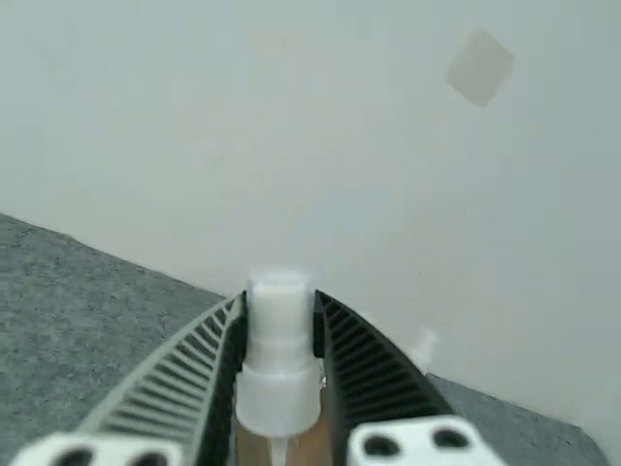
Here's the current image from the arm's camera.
point-to-point distance the point at (x=188, y=102)–the point at (x=121, y=259) (centimetres): 18.7
Euclidean distance the point at (x=502, y=183) to the point at (x=314, y=269) (centimetres): 24.2
camera range to the point at (x=188, y=102) (centimetres): 42.6
lens-to-point at (x=121, y=259) distance (centimetres): 48.0
